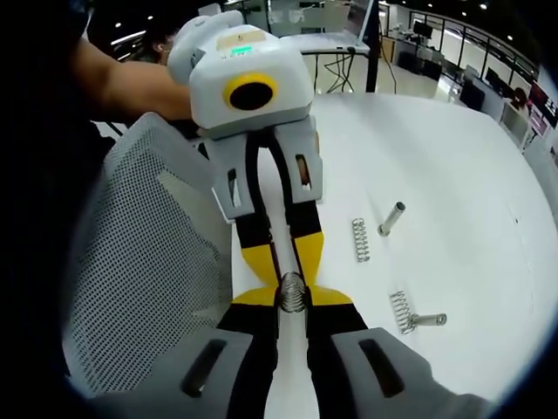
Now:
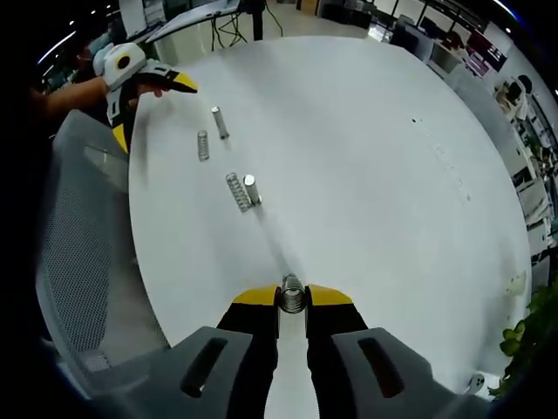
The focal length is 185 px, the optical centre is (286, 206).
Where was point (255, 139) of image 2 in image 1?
[415, 244]
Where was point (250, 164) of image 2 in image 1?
[412, 278]
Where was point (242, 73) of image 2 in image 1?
[382, 138]
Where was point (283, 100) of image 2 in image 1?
[433, 193]
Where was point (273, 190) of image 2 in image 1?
[428, 311]
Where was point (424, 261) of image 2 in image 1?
out of view
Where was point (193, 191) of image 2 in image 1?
hidden
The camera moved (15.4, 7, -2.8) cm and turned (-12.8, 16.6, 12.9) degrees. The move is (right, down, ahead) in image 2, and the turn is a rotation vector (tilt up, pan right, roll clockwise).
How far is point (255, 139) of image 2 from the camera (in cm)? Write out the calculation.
Match in image 1: (415, 244)
Lens distortion: too large to triangulate
Estimated depth ≈ 26.4 cm
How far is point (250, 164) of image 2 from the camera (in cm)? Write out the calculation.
Match in image 1: (412, 278)
Lens distortion: too large to triangulate
Estimated depth ≈ 24.9 cm
